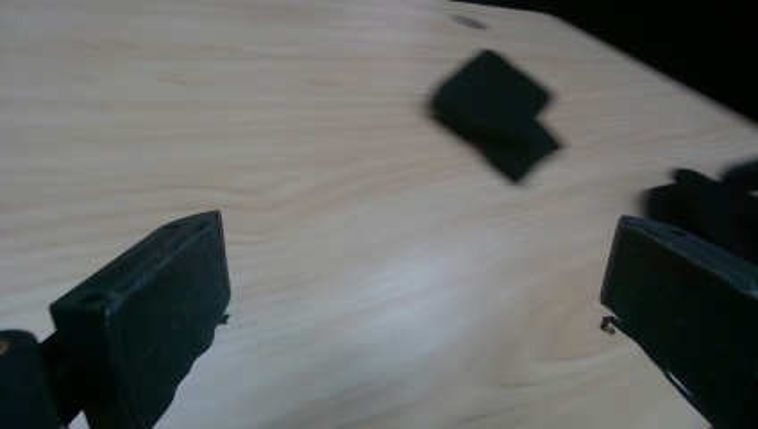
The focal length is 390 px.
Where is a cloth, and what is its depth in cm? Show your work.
Location: (496, 111)
Edges: (454, 75), (550, 153)
Size in the image = √((550 - 454)² + (153 - 75)²) = 124 px
Physical size ≈ 8.9 cm
Distance from the camera = focal length × physical size / size in the image = 390 × 8.9 / 124 = 28.0 cm
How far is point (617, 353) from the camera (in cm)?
16.6
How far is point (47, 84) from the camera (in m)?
0.207
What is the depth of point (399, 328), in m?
0.150
